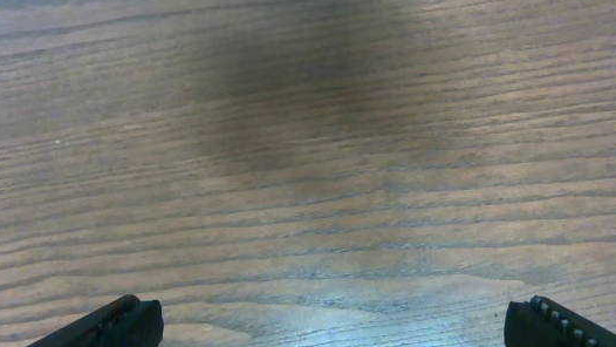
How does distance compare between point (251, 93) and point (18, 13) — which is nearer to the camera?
point (251, 93)

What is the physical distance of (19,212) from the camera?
244 millimetres

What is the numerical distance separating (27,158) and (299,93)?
0.567 feet

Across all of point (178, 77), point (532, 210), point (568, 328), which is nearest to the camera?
point (568, 328)

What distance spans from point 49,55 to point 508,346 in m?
0.29

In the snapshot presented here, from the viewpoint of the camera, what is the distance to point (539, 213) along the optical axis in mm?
208

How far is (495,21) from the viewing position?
220 millimetres

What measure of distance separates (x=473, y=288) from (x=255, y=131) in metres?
0.16

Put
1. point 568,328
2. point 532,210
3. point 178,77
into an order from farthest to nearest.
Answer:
point 178,77
point 532,210
point 568,328

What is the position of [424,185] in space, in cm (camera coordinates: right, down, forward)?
(6.8, 0.7, 21.7)

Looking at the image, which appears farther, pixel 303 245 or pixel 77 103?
pixel 77 103

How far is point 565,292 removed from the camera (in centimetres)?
20.3

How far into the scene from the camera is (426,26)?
0.736ft

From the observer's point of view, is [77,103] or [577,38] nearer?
[577,38]

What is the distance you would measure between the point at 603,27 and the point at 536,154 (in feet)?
0.28

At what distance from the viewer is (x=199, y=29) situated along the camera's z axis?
24.0 cm

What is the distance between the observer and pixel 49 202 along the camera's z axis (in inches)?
9.53

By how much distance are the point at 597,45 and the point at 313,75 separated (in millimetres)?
169

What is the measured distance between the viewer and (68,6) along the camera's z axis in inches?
9.89

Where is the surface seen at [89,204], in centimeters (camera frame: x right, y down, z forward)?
(-13.2, 1.9, 23.9)

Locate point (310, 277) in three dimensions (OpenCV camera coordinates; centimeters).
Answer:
(0.2, 6.0, 22.0)

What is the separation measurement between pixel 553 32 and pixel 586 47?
0.02 meters

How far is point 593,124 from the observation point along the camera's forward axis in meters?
0.21
